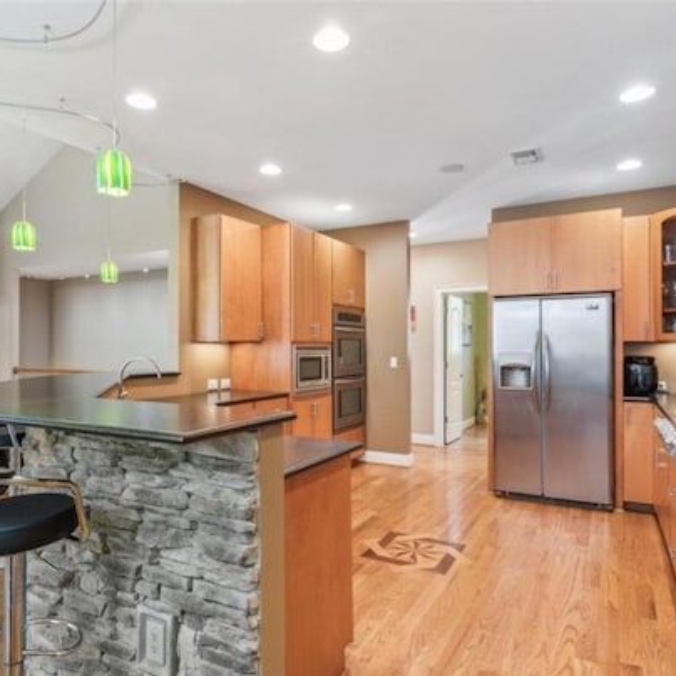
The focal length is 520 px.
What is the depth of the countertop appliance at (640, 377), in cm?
429.7
